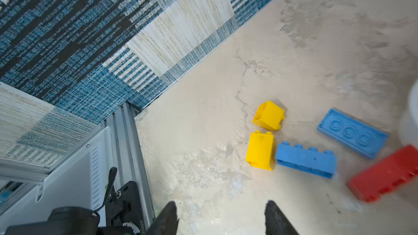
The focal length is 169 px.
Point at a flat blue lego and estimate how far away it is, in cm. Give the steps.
Pixel: (353, 132)
Endpoints: (346, 145), (358, 120)
Apparent span = sqrt((358 - 346)**2 + (145 - 120)**2) = 28 px
True span ~ 3.4 cm
Depth = focal length * true span / apparent span = 169 * 3.4 / 28 = 20.5 cm
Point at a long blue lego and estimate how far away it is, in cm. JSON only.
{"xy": [306, 159], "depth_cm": 19.6}
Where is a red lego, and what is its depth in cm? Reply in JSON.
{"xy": [387, 173], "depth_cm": 16.4}
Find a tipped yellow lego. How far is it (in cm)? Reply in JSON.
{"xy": [269, 115], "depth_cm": 24.7}
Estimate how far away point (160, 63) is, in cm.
43.9
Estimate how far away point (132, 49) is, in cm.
38.7
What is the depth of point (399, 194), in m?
0.176
